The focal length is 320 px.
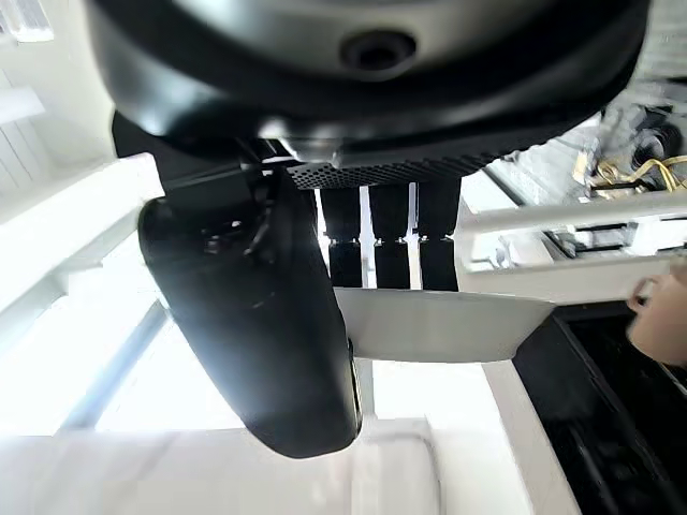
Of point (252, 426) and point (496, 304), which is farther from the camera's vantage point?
point (496, 304)

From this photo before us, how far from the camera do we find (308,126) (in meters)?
0.050

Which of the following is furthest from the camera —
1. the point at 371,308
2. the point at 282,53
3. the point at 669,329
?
the point at 669,329

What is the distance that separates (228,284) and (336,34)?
0.042 m

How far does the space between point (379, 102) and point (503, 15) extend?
0.018m

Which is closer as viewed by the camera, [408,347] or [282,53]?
[282,53]

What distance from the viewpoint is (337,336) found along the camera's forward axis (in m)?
0.080

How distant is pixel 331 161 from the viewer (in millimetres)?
62

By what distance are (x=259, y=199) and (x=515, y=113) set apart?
1.78 inches

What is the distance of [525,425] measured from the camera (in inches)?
13.74

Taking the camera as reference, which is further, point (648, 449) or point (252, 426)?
point (648, 449)

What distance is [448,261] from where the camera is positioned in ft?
0.463

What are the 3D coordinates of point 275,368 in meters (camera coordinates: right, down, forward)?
(-0.015, 0.021, 0.070)

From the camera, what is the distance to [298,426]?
0.082 metres

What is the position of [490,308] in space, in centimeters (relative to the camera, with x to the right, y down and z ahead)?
(5.9, 1.5, 12.9)

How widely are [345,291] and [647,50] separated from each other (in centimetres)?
139.2

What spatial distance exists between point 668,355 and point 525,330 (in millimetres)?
436

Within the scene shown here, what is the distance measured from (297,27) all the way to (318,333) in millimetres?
54

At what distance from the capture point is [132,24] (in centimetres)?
3.9

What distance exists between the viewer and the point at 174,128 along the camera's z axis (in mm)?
50

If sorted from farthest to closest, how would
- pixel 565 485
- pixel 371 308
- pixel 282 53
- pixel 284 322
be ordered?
1. pixel 565 485
2. pixel 371 308
3. pixel 284 322
4. pixel 282 53

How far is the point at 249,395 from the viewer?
0.236 feet

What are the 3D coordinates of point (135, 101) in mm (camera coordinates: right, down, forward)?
(-30, -24, 46)
